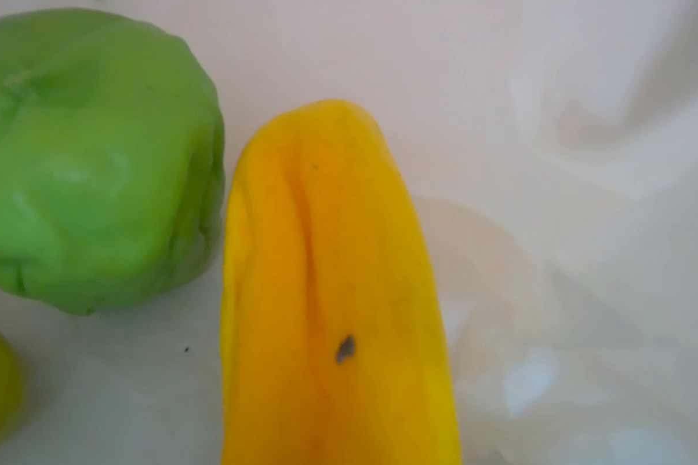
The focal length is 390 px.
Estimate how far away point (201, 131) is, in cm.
10.0
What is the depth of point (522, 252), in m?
0.160
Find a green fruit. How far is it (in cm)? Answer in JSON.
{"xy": [49, 140], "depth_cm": 7.9}
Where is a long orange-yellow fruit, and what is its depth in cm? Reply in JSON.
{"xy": [355, 263], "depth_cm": 7.4}
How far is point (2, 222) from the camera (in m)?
0.079
